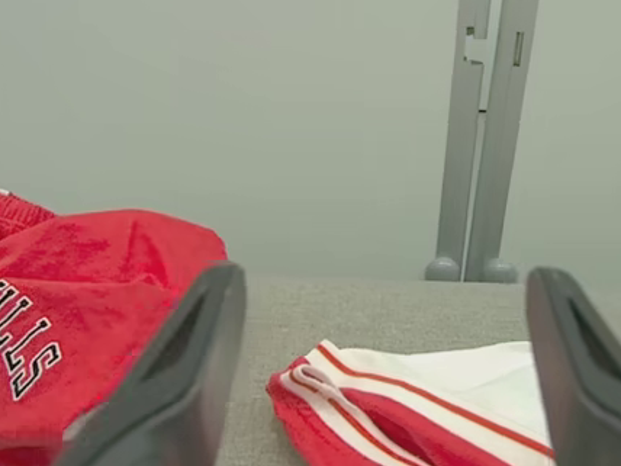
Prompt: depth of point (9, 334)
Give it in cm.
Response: Approx. 31.5 cm

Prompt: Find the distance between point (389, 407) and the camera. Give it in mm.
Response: Approx. 297 mm

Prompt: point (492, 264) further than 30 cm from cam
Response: Yes

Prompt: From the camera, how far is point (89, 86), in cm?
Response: Approx. 76.1 cm

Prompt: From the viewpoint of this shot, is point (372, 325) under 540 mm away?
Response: Yes

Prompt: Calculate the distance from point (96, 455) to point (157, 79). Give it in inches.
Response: Approx. 28.3 in

